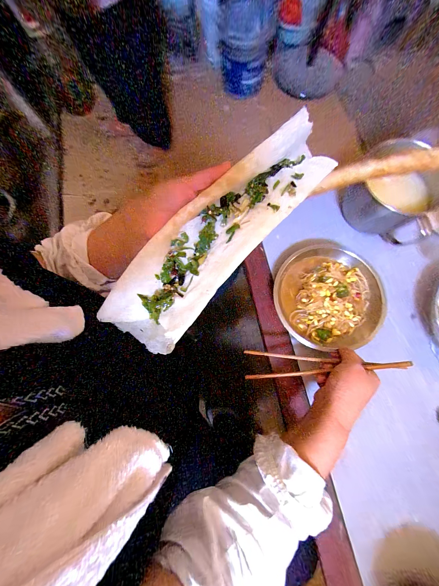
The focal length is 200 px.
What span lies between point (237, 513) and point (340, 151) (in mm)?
635

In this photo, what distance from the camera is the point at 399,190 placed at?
37.7cm

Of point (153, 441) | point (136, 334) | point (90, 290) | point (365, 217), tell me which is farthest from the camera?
point (365, 217)

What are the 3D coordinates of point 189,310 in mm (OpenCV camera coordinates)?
(-36, 21, 244)

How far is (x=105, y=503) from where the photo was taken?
15.3 centimetres

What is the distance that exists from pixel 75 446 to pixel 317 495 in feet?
0.85

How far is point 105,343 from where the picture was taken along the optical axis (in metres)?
0.34

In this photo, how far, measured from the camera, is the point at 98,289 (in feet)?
1.01

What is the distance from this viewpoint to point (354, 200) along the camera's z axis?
395 millimetres

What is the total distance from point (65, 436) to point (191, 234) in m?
0.23

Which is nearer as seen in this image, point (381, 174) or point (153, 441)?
point (153, 441)

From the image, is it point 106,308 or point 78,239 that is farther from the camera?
point 78,239

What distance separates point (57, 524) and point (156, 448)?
0.285ft

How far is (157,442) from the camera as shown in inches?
8.29

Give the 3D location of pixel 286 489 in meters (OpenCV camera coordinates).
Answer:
(0.074, 0.216, 0.225)

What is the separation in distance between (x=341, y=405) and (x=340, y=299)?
181 millimetres

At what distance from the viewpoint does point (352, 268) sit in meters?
0.39

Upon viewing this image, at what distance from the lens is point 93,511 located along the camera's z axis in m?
0.15

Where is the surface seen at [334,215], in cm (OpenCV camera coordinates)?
(24.4, -16.3, 43.4)

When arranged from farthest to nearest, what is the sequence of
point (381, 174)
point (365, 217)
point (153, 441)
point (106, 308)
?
point (365, 217) → point (381, 174) → point (106, 308) → point (153, 441)

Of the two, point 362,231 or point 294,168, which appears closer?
point 294,168

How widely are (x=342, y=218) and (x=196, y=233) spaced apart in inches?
13.72

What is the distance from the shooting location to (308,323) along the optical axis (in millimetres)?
381
